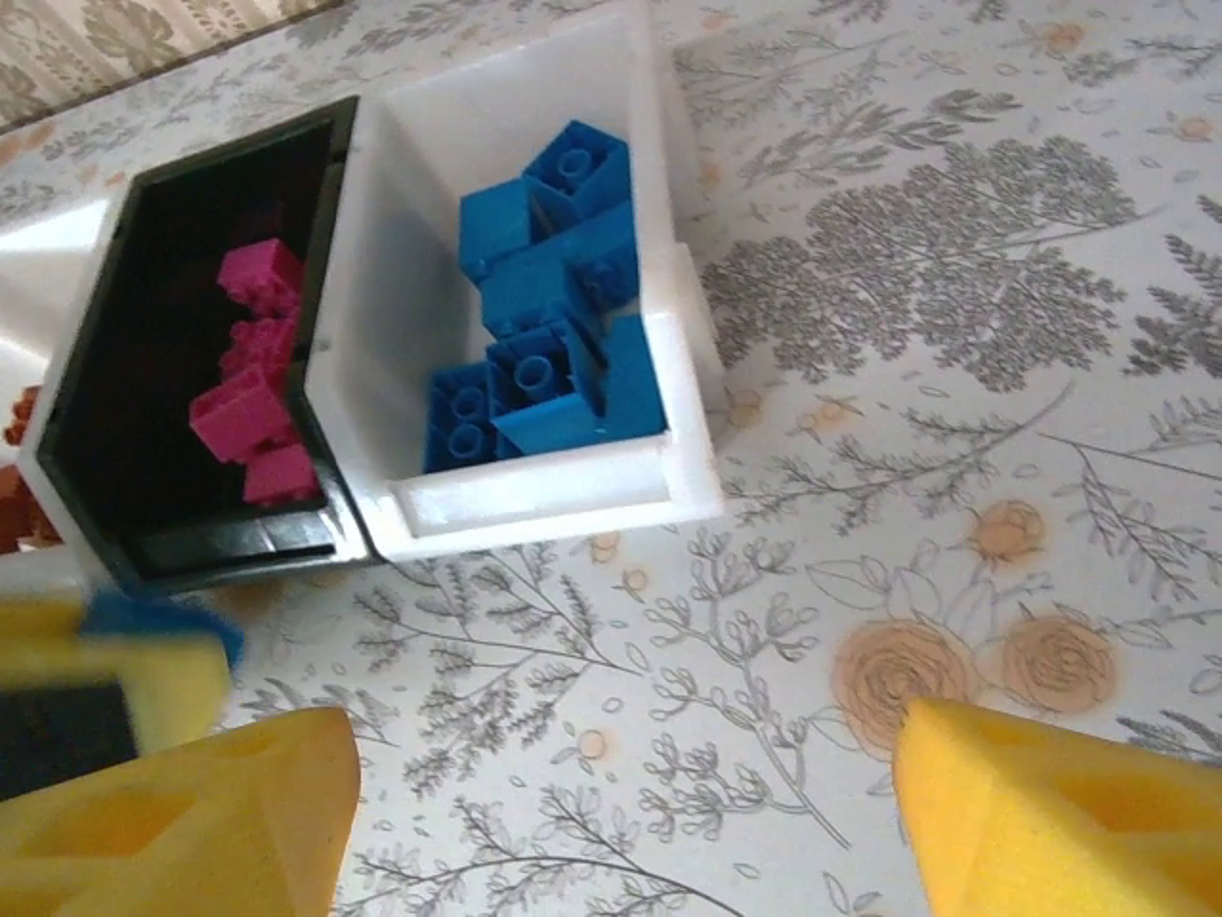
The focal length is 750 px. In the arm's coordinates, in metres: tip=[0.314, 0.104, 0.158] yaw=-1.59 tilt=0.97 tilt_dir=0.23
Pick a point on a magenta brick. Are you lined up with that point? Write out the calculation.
Magenta brick: at (239, 415)
Where the gripper would land if lowered straight down: (795, 802)
Offset right in the image ≈ -0.183 m
Offset up in the image ≈ 0.138 m
Image right, in the arm's axes = (cos(yaw), sin(yaw)) = (cos(-1.59), sin(-1.59)) = (-0.019, -1.000)
Image up, in the arm's axes = (-sin(yaw), cos(yaw)) = (1.000, -0.019)
Move = offset right × image right + offset up × image up = -0.183 × (-0.019, -1.000) + 0.138 × (1.000, -0.019) = (0.141, 0.180) m
Target = tip + move = (0.314, 0.104) + (0.141, 0.180) = (0.455, 0.284) m
Length of the move = √(0.141² + 0.180²) = 0.229 m
Lined up (within 0.02 m)? 0.229 ≥ 0.02, so no
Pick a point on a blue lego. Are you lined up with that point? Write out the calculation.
Blue lego: at (579, 176)
Where the gripper would land if lowered straight down: (795, 802)
Offset right in the image ≈ -0.045 m
Offset up in the image ≈ 0.215 m
Image right, in the arm's axes = (cos(yaw), sin(yaw)) = (cos(-1.59), sin(-1.59)) = (-0.019, -1.000)
Image up, in the arm's axes = (-sin(yaw), cos(yaw)) = (1.000, -0.019)
Move = offset right × image right + offset up × image up = -0.045 × (-0.019, -1.000) + 0.215 × (1.000, -0.019) = (0.216, 0.041) m
Target = tip + move = (0.314, 0.104) + (0.216, 0.041) = (0.530, 0.145) m
Length of the move = √(0.216² + 0.041²) = 0.220 m
Lined up (within 0.02 m)? 0.220 ≥ 0.02, so no
